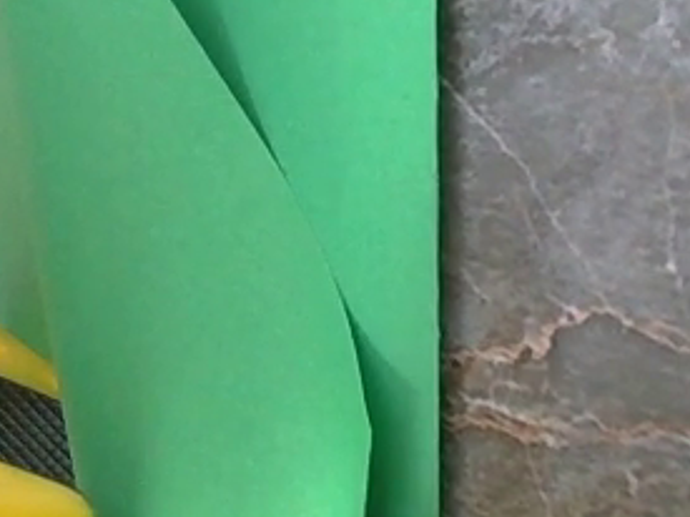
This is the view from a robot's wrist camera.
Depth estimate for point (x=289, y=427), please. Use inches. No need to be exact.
4 in.
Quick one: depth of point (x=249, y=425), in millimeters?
102 mm.
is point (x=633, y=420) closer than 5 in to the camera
Yes.
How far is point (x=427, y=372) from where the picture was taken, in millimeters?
89 mm.
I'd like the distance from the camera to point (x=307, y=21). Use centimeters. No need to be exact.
10 cm.
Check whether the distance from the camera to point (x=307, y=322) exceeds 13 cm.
No.
